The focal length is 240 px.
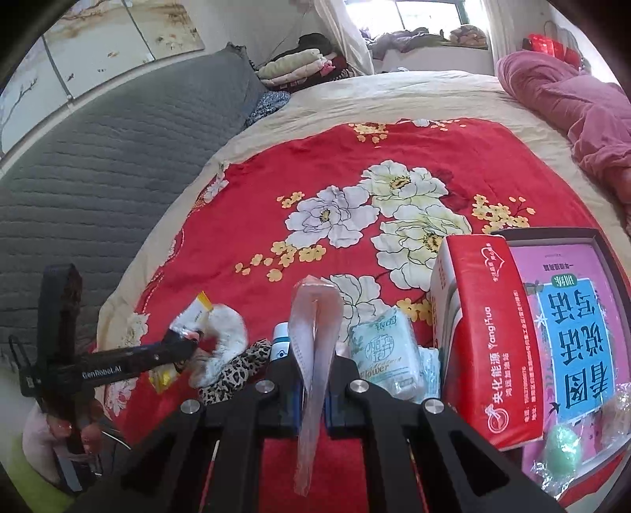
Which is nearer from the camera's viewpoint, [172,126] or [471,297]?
[471,297]

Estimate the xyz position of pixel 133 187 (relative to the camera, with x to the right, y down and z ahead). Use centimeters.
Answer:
(-59.4, -29.3, 60.1)

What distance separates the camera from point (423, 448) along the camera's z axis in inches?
2.10

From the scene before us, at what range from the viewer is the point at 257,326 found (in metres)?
0.30

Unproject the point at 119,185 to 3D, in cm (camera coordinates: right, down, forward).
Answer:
(-62.0, -28.9, 55.1)

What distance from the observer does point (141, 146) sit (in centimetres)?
61.5

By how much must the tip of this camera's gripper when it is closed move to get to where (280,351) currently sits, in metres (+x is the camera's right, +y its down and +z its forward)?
(-0.033, 0.038, 0.099)

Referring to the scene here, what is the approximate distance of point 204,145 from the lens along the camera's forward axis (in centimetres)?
89.0

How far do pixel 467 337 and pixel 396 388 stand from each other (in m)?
0.06

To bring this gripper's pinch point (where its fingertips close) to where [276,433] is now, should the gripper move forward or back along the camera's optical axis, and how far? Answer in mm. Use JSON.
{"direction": "back", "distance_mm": 66}

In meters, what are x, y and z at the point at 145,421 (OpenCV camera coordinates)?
(-0.250, 0.217, 0.247)

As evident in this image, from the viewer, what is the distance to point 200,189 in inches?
26.86

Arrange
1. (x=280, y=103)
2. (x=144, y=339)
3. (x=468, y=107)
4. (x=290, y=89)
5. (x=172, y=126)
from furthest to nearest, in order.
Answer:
(x=290, y=89) > (x=280, y=103) > (x=172, y=126) > (x=468, y=107) > (x=144, y=339)

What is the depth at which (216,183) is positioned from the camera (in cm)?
64.4

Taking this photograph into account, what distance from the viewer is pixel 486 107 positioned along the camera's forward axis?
517 mm

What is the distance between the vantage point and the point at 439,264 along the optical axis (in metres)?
0.19

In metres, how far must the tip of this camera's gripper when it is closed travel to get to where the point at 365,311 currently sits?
0.14

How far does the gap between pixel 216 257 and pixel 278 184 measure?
0.713 ft

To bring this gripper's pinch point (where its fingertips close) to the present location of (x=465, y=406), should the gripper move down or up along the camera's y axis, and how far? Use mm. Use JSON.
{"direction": "down", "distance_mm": 46}

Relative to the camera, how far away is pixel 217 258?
0.42 meters

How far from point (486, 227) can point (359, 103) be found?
0.79 metres

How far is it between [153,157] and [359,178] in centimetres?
75.7

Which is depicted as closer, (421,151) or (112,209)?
(421,151)

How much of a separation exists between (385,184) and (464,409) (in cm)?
37.0

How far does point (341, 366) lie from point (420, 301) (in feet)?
0.62

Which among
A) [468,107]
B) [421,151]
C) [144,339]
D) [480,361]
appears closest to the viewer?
[480,361]

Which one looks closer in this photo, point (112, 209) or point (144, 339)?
point (144, 339)
